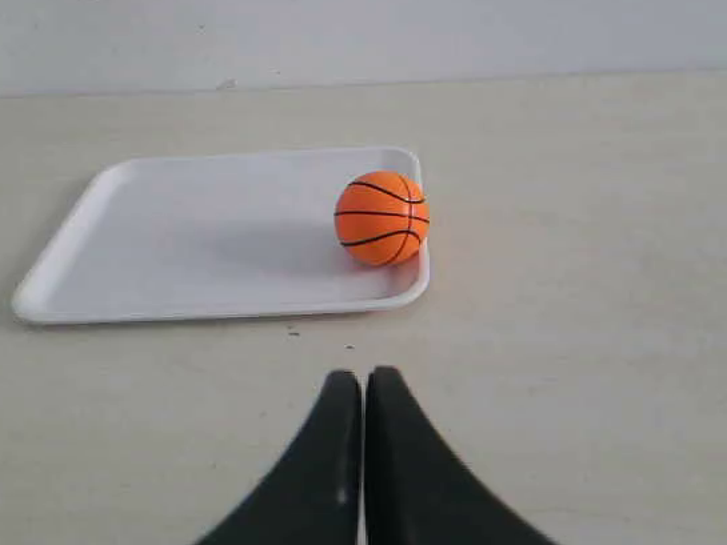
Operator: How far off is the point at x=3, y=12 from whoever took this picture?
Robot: From the look of it, the point at x=3, y=12 is 64.9cm from the camera.
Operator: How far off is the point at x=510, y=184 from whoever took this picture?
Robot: From the look of it, the point at x=510, y=184 is 49.3cm from the camera.
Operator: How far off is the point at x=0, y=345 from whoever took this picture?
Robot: From the look of it, the point at x=0, y=345 is 39.7cm from the camera.
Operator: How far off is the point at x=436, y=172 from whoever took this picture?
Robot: From the look of it, the point at x=436, y=172 is 51.5cm from the camera.
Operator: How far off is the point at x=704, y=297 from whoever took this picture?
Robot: From the look of it, the point at x=704, y=297 is 38.1cm from the camera.
